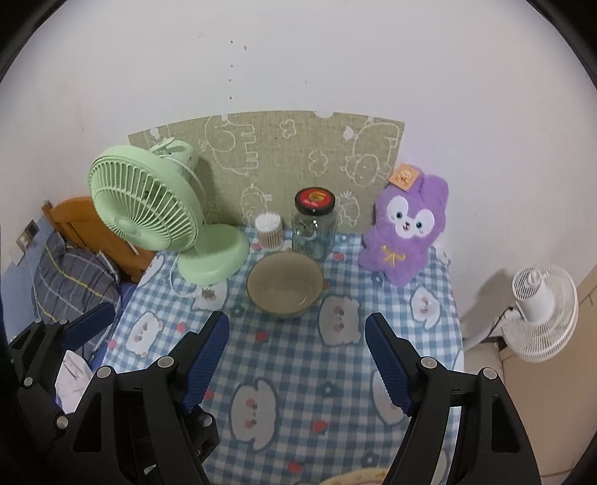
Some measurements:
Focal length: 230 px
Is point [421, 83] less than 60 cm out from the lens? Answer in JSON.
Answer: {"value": true}
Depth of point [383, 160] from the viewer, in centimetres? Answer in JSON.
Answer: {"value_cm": 37.9}
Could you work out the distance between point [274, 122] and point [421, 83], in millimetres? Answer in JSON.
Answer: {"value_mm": 267}
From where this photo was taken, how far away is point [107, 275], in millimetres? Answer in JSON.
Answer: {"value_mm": 743}
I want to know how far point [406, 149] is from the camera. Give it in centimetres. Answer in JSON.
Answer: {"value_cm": 35.0}
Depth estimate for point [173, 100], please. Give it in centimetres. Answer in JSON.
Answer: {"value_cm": 32.8}
